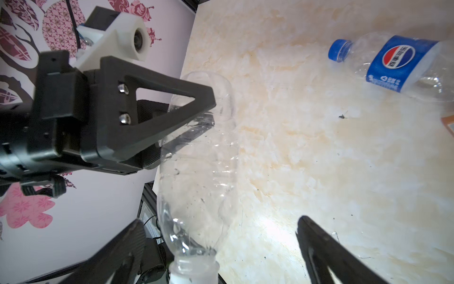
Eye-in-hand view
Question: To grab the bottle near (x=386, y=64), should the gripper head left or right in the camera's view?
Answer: Right.

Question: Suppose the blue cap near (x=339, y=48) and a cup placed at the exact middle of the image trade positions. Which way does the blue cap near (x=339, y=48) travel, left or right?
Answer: Left.

